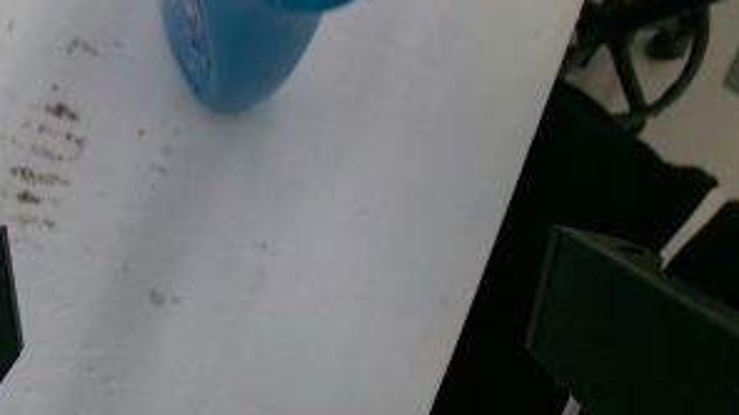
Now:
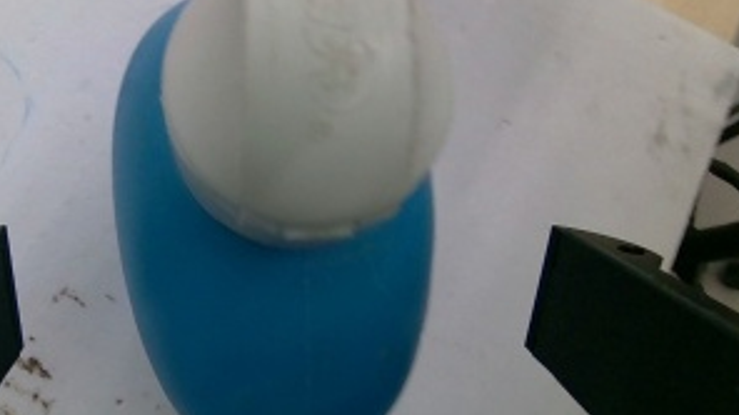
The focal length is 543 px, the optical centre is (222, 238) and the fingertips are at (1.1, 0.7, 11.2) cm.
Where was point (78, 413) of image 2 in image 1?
[108, 146]
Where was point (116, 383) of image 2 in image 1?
[135, 117]
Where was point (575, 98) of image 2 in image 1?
out of view
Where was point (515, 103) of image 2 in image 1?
out of view
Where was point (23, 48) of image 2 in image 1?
out of view
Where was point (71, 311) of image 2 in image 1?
[85, 59]
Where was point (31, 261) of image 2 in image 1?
[38, 18]
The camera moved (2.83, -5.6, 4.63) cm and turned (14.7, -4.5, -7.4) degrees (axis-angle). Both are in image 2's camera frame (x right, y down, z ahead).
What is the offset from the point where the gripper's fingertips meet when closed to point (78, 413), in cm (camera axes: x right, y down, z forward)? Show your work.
Same point in image 1: (108, 146)
Lens distortion: small
Corrected for the turn = (108, 146) rotated by (-14.7, 4.5, 7.4) degrees = (157, 275)
Disparity in y = 275 - 413 = -138 px
Pixels from centre = 275 - 238 = 37 px
Depth = (focal length * move down - pixels from centre * move ahead) / disparity = (543 * (-5.6) - 37 * 4.63) / (-138) = (-3040.8 - 171.31) / (-138) = -3212.11 / (-138) = 23.3 cm
Right of the camera = (x - centre x) * depth / focal length = (78 - 222) * 23.3 / 543 = -6.2 cm
Down from the camera = (y - centre y) * depth / focal length = (413 - 238) * 23.3 / 543 = 7.5 cm
From the fingertips = (right, down, depth) - fingertips = (-6.2, 7.5, 23.3) - (1.1, 0.7, 11.2) = (-7.3, 6.8, 12.1) cm
Would the fingertips close on that exact spot? no
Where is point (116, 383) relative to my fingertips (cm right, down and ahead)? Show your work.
Same point in image 1: (135, 117)
Lens distortion: small
Corrected for the turn = (135, 117) rotated by (-14.7, 4.5, 7.4) degrees = (187, 251)
Disparity in y = 251 - 383 = -132 px
Pixels from centre = 251 - 238 = 13 px
Depth = (focal length * move down - pixels from centre * move ahead) / disparity = (543 * (-5.6) - 13 * 4.63) / (-132) = (-3040.8 - 60.19) / (-132) = -3100.99 / (-132) = 23.5 cm
Right of the camera = (x - centre x) * depth / focal length = (116 - 222) * 23.5 / 543 = -4.6 cm
Down from the camera = (y - centre y) * depth / focal length = (383 - 238) * 23.5 / 543 = 6.3 cm
From the fingertips = (right, down, depth) - fingertips = (-4.6, 6.3, 23.5) - (1.1, 0.7, 11.2) = (-5.7, 5.6, 12.3) cm
Would the fingertips close on that exact spot? no
